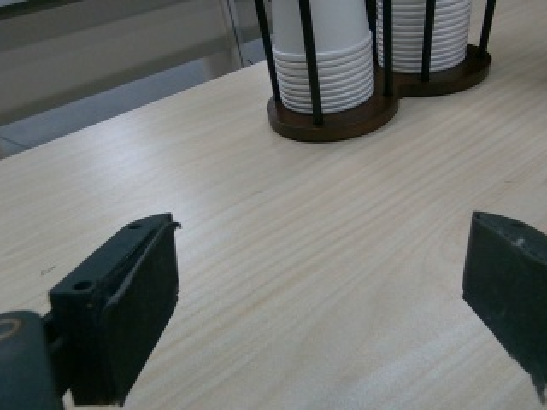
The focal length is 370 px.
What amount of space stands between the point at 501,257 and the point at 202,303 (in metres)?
0.13

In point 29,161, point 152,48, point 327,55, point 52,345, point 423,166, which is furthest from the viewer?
point 152,48

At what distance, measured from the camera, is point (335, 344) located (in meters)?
0.14

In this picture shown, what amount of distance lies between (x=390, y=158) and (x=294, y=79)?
9.1 centimetres

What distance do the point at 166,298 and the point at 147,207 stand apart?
0.17 metres

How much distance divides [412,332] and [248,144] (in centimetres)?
18.9

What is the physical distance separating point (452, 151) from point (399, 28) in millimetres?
121

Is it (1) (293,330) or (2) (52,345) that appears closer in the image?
(2) (52,345)

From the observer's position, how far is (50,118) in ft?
5.40

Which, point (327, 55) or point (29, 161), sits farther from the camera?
point (29, 161)

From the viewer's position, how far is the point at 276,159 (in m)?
0.26

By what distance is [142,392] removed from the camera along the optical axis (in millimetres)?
145

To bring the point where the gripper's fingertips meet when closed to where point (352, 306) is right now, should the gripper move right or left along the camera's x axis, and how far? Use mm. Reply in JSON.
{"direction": "right", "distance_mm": 19}

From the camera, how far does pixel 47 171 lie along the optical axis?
0.32 meters

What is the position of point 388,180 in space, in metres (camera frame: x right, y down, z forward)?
(0.070, -0.015, 0.221)

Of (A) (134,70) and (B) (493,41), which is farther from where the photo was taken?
(A) (134,70)

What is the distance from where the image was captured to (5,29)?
1.25 m

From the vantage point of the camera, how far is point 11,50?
1.28 metres

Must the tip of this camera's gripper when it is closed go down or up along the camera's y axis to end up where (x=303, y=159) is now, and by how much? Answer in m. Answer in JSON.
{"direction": "up", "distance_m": 0.039}

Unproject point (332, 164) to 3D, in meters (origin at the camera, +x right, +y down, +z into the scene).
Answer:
(0.039, -0.027, 0.245)

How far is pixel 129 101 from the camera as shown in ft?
5.77

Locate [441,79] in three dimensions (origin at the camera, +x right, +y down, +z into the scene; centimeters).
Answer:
(13.5, -10.1, 29.0)

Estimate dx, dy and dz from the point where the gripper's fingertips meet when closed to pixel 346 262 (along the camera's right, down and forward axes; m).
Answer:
(0.020, 0.020, 0.065)

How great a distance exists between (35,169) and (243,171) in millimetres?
191

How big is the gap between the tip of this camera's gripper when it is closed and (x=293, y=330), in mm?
61

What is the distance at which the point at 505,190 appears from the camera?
19.5 cm

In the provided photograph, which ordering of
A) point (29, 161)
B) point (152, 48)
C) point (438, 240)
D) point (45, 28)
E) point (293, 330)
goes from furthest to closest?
point (152, 48), point (45, 28), point (29, 161), point (438, 240), point (293, 330)
